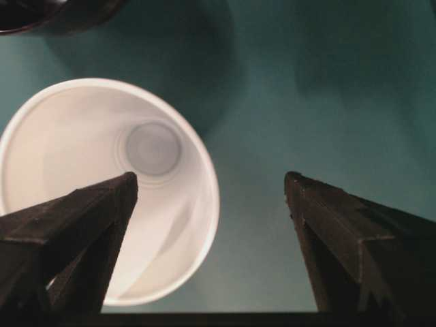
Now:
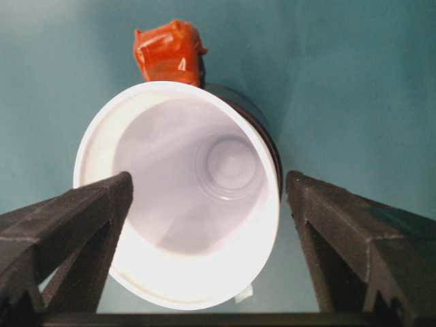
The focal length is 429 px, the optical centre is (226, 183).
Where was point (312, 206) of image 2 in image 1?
on the gripper
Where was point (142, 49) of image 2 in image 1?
out of view
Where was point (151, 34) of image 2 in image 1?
out of view
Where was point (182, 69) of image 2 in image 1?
out of view
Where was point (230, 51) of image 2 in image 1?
out of view
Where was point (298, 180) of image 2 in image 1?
on the gripper
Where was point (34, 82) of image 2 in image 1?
out of view
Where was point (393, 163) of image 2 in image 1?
out of view
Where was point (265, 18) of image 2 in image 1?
out of view
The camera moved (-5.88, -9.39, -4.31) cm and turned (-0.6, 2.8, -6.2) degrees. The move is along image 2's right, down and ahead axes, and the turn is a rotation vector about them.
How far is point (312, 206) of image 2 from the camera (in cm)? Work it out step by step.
Match in image 1: it moves with the camera, so can't triangulate
Estimated depth ≈ 10.1 cm
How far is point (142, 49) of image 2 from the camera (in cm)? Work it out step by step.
Match in image 1: out of view, so can't triangulate
Estimated depth ≈ 15.4 cm
